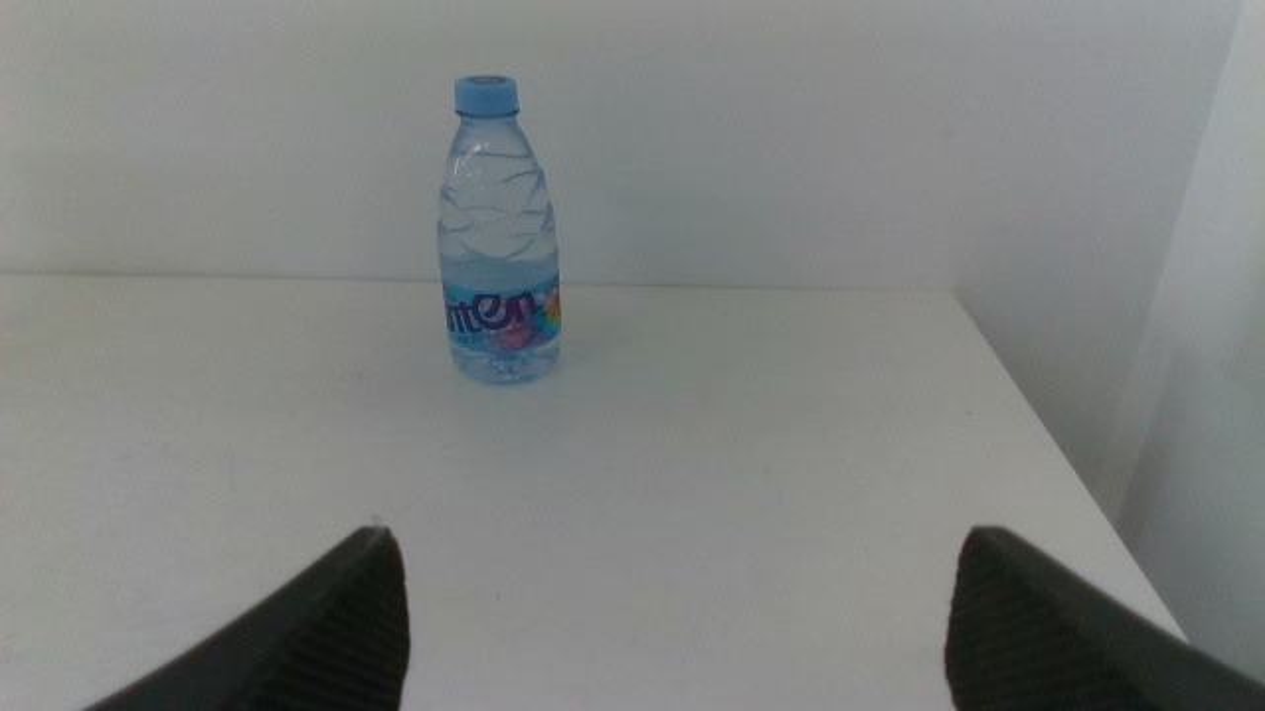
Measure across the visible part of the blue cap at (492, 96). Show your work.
True span ≈ 3.2 cm
Edges: (455, 96), (516, 96)
Span in the image = 516 − 455 = 61 px
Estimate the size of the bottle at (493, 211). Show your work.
True span ≈ 16.9 cm
Edges: (481, 76), (510, 382)
Span in the image = √((510 − 481)² + (382 − 76)²) = 307 px
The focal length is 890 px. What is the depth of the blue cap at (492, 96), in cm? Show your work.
Depth = focal length × true span / span in the image = 890 × 3.2 / 61 = 46.7 cm
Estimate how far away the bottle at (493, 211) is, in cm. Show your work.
Depth = focal length × true span / span in the image = 890 × 16.9 / 307 = 49.0 cm
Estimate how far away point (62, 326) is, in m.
0.583
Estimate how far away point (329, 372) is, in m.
0.534
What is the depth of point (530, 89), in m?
0.590
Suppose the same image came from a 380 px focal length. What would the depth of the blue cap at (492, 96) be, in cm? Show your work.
Depth = focal length × true span / span in the image = 380 × 3.2 / 61 = 19.9 cm
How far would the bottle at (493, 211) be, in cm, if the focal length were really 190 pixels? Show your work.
Depth = focal length × true span / span in the image = 190 × 16.9 / 307 = 10.5 cm
